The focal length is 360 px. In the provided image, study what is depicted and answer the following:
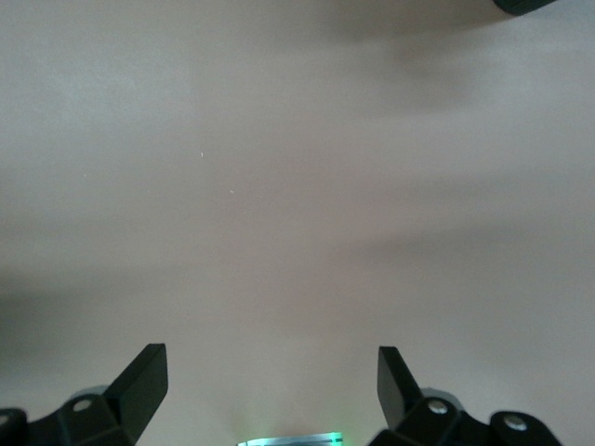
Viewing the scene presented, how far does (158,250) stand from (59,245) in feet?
0.500

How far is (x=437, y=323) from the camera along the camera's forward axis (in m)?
0.608

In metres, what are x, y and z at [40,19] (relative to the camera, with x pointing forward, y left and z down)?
(0.463, 0.336, -0.265)

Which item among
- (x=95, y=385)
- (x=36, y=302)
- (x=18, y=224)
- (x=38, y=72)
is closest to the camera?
(x=38, y=72)

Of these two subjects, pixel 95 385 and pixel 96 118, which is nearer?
pixel 96 118

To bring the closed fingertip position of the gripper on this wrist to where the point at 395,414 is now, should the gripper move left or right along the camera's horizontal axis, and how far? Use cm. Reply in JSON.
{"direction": "right", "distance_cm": 4.5}

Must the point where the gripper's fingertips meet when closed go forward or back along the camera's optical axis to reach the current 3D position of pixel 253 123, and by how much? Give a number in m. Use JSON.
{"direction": "forward", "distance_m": 0.344}

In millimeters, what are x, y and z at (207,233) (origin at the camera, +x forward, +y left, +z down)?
(552, 141, 14)

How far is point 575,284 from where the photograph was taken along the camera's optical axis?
595 mm

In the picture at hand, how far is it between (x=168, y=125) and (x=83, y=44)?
0.147m

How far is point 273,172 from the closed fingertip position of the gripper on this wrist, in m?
0.390

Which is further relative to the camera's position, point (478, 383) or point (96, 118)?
point (478, 383)

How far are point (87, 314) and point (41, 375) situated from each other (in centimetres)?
15.4

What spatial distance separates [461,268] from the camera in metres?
0.581

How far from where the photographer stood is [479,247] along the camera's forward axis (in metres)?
0.571

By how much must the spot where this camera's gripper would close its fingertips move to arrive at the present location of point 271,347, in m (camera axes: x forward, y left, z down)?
(0.448, 0.037, 0.149)

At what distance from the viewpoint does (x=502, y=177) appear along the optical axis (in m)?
0.540

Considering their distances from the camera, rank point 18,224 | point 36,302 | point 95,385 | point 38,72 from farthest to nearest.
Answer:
point 95,385, point 36,302, point 18,224, point 38,72

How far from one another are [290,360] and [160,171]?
1.241ft

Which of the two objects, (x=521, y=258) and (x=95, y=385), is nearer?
(x=521, y=258)

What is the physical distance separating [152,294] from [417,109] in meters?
0.494

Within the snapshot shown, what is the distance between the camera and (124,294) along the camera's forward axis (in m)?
0.576

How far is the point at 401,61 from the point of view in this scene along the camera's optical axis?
0.490 meters

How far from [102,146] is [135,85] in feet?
0.327

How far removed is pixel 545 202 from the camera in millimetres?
553

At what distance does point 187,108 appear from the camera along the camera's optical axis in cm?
49.9

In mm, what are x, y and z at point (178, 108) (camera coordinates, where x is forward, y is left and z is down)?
(499, 169, -162)
